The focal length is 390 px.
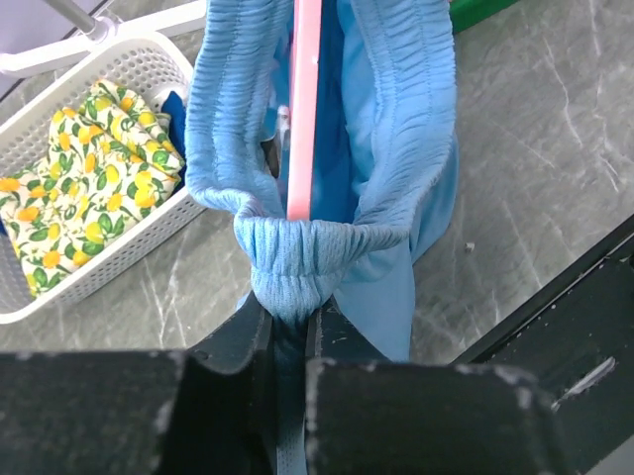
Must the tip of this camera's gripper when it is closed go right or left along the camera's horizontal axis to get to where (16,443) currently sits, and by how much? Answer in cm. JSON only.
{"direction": "left", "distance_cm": 1.8}

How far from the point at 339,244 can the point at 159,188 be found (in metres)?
0.365

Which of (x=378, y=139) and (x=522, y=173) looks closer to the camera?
(x=378, y=139)

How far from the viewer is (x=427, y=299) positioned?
394 mm

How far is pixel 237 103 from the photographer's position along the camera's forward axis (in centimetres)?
12.9

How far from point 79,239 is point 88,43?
31.8 cm

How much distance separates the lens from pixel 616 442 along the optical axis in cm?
32.8

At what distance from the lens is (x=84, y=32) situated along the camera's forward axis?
21.06 inches

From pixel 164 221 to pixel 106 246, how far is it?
76 millimetres

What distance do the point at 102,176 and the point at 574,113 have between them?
0.517m

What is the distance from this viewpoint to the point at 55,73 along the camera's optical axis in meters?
0.596

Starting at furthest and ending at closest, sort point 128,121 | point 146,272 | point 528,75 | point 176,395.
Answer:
1. point 146,272
2. point 128,121
3. point 528,75
4. point 176,395

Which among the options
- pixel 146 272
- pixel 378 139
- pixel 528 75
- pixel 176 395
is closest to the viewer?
pixel 176 395

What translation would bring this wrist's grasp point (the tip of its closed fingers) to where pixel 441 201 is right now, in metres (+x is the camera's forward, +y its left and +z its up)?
(0.248, -0.135, 0.057)

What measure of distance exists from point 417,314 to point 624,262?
7.69 inches

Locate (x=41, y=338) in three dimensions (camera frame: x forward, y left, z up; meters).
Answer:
(0.501, 0.359, -0.130)

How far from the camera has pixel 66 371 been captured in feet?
0.114

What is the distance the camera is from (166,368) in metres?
0.035

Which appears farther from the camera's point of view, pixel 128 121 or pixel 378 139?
pixel 128 121

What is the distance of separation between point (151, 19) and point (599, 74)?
565mm

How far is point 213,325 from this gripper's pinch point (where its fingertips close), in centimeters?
32.7

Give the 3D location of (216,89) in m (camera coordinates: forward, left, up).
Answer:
(0.127, 0.033, 0.050)

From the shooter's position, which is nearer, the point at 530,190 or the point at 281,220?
the point at 281,220

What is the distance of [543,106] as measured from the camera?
404 mm

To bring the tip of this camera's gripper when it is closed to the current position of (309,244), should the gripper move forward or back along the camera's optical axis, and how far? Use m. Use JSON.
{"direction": "back", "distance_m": 0.051}

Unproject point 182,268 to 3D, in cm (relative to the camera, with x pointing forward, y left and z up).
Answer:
(47.0, 16.1, -3.5)

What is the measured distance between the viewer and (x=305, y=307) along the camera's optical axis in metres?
0.105
